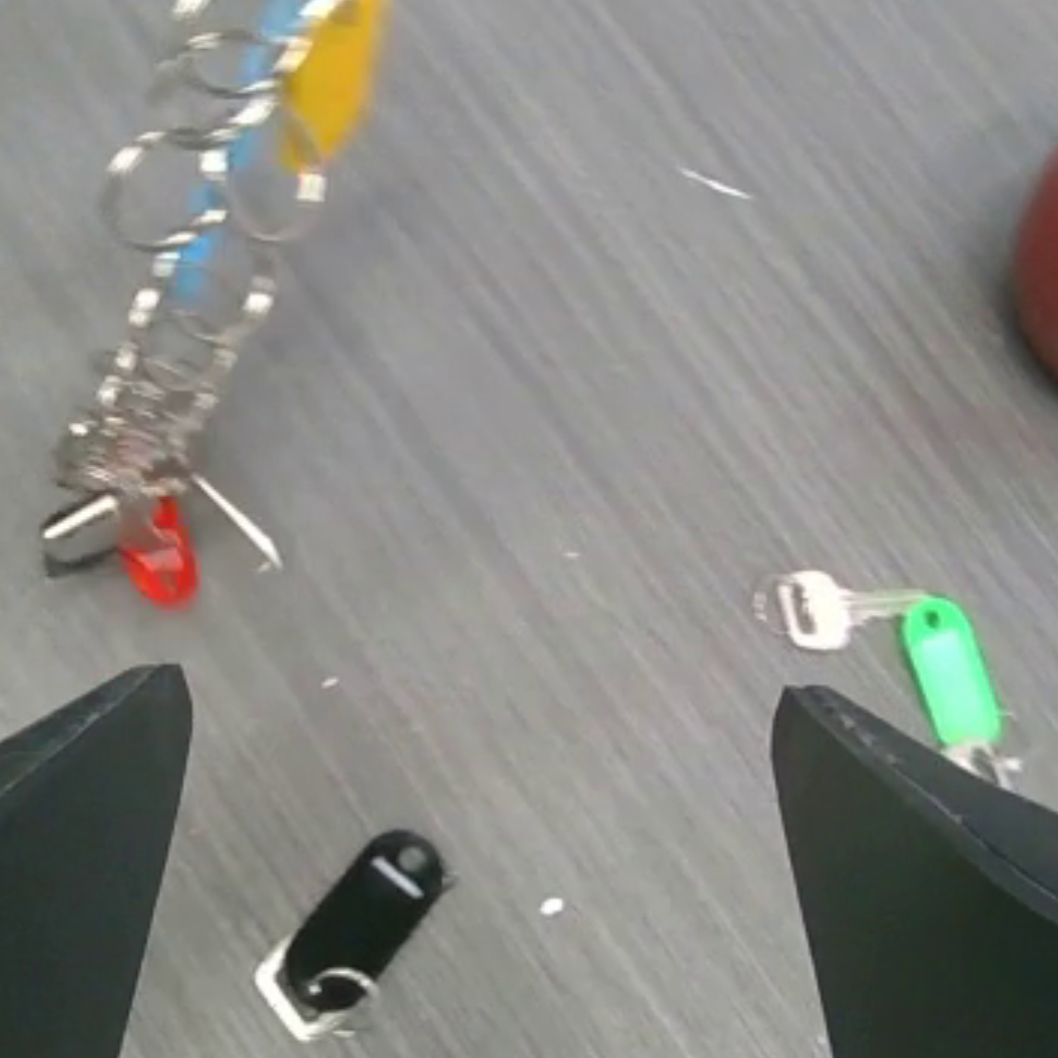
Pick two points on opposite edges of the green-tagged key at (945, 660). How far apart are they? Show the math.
Real size ≈ 4.7 cm
Edge pixels: (924, 599), (977, 749)
Size in the image = √((977 - 924)² + (749 - 599)²) = 159 px
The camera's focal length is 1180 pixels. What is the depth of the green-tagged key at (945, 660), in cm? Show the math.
Distance = focal length · real size / size in the image = 1180 · 4.7 / 159 = 34.9 cm
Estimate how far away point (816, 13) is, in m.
0.431
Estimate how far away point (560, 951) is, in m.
0.296
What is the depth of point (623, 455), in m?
0.347
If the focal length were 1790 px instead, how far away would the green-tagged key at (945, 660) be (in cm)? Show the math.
Distance = focal length · real size / size in the image = 1790 · 4.7 / 159 = 52.9 cm
